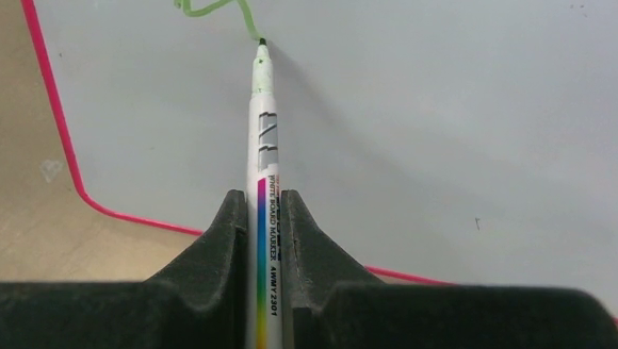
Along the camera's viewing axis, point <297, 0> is 18.1 centimetres out.
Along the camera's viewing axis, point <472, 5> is 17.7 centimetres out.
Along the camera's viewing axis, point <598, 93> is 20.0 centimetres out.
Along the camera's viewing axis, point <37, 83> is 32.3 centimetres out.
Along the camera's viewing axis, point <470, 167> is 23.9 centimetres out.
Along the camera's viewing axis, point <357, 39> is 19.2 centimetres out.
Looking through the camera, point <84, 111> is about 23.4 centimetres away.
